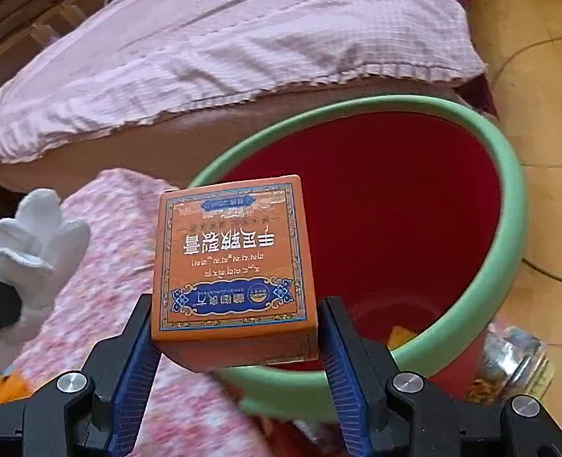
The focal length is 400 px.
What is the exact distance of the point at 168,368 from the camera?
0.781 feet

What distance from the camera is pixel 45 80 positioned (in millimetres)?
1476

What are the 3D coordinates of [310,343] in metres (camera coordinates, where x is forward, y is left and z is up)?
(0.108, -0.008, -0.032)

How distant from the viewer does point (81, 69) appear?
140.3 cm

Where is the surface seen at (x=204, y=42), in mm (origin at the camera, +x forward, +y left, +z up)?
(857, 172, 429)

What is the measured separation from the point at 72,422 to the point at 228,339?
0.04 m

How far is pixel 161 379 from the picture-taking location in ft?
0.76

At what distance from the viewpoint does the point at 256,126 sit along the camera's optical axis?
0.72 meters

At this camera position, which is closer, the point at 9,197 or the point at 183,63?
the point at 183,63

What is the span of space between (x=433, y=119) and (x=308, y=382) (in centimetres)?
20.8

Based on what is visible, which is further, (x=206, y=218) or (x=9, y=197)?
(x=9, y=197)

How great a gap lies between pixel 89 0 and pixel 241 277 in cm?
274.6

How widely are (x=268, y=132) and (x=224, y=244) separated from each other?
0.25 meters

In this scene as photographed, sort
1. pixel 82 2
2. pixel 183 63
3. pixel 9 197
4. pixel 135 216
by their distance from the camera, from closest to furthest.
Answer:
pixel 135 216 → pixel 183 63 → pixel 9 197 → pixel 82 2

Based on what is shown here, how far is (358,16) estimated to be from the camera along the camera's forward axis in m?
0.60

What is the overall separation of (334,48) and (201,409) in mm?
573

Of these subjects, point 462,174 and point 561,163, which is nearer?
point 462,174

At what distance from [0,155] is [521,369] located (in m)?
1.75

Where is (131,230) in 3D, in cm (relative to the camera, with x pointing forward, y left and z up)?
(35.6, 13.7, -0.3)

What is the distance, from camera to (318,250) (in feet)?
1.35

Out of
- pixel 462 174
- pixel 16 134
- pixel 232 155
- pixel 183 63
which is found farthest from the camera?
pixel 16 134

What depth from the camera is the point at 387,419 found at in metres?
0.07

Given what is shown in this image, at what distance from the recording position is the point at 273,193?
0.382 feet
